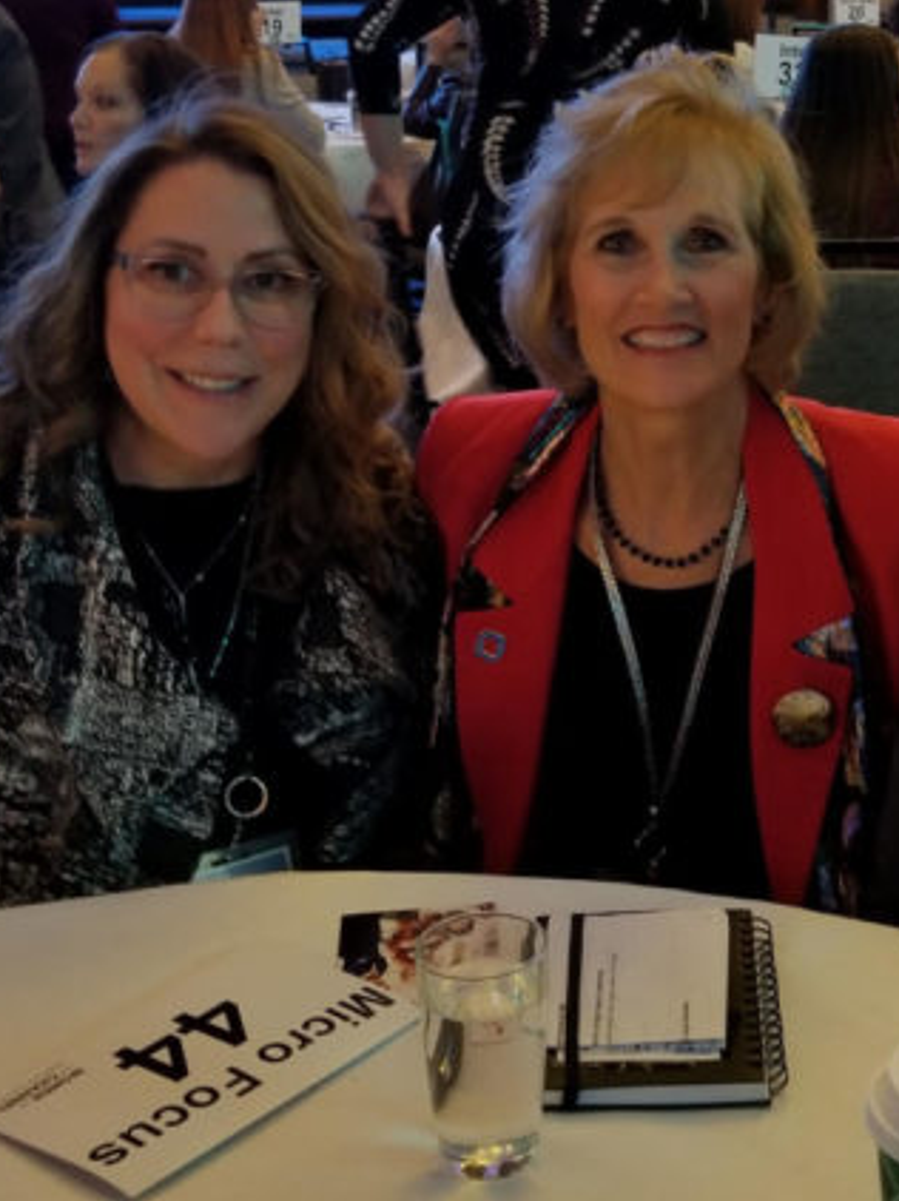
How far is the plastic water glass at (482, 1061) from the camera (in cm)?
106.1
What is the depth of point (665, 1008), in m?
1.12
